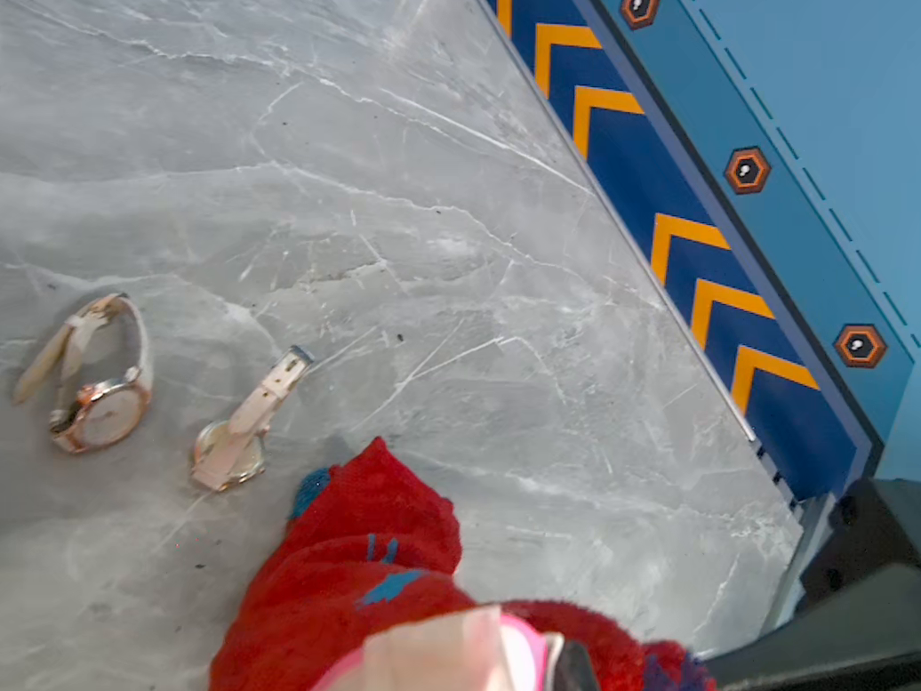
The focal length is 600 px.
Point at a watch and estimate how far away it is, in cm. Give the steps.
Location: (100, 411)
Edge pixels: (55, 333), (140, 419)
Span in the image = sqrt((140 - 55)**2 + (419 - 333)**2) = 121 px
Physical span ~ 5.0 cm
Depth = focal length * physical span / span in the image = 600 * 5.0 / 121 = 24.8 cm
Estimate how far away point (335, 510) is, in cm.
27.7
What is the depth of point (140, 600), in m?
0.25
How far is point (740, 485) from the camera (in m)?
0.55
